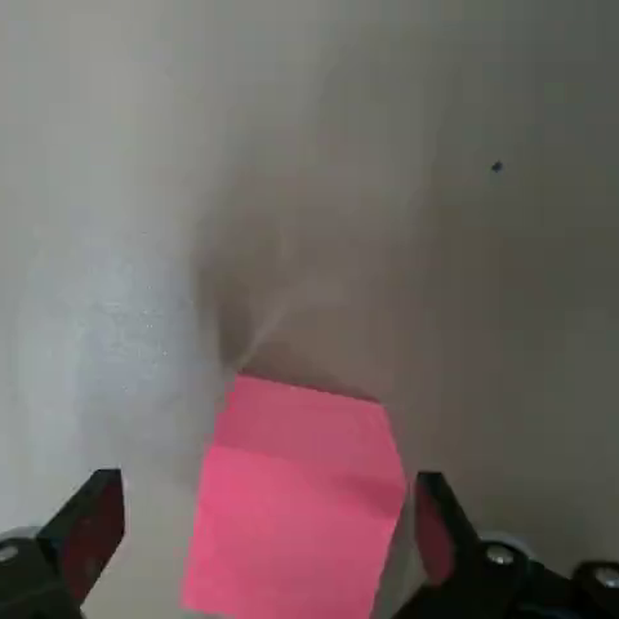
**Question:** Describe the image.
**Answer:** A pink, block-like object sits between two dark gripper fingers on a plain greyish surface with a small dark speck on it.

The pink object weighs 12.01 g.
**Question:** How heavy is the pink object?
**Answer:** The pink object weighs 12.01 g.

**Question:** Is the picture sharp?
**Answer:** No, it looks soft and slightly blurry.

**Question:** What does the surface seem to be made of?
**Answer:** It seems to be a smooth, slightly shiny material, but exactly what is unclear.

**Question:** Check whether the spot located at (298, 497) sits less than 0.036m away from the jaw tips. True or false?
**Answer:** True.

